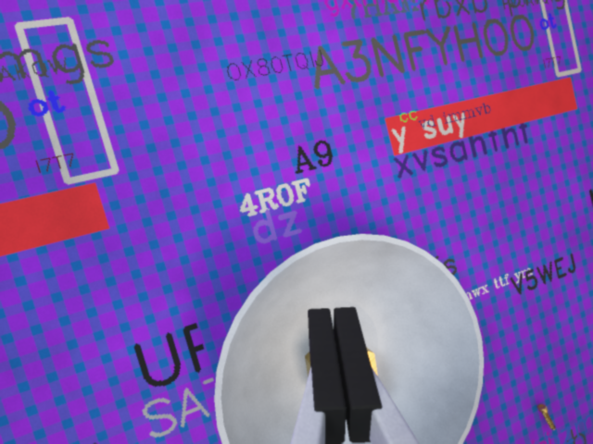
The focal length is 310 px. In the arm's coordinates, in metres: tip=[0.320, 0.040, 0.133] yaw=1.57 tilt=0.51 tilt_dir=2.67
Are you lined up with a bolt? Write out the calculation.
Bolt: pixel (547, 416)
Going straight down, the gripper lands at: (290, 286)
Offset right in the image ≈ 0.203 m
Offset up in the image ≈ -0.124 m
Image right, in the arm's axes = (cos(yaw), sin(yaw)) = (cos(1.57), sin(1.57)) = (0.001, 1.000)
Image up, in the arm's axes = (-sin(yaw), cos(yaw)) = (-1.000, 0.001)
Move = offset right * image right + offset up * image up = 0.203 * (0.001, 1.000) + (-0.124) * (-1.000, 0.001) = (0.124, 0.203) m
New position = tip + move = (0.320, 0.040) + (0.124, 0.203) = (0.444, 0.243) m
Distance to move = sqrt(0.124^2 + 0.203^2) = 0.238 m
Lined up (within 0.02 m)? 0.238 >= 0.02, so no
